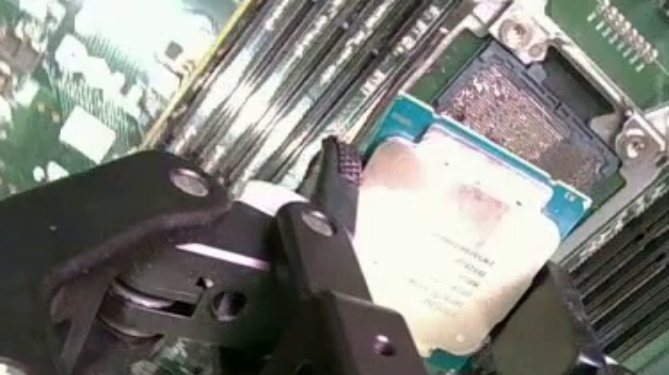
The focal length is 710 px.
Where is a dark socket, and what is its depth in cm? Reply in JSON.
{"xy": [540, 114], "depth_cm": 19.5}
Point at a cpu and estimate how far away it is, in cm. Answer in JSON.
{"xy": [459, 239], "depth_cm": 14.8}
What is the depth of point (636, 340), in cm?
23.5
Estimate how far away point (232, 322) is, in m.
0.110
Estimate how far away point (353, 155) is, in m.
0.144
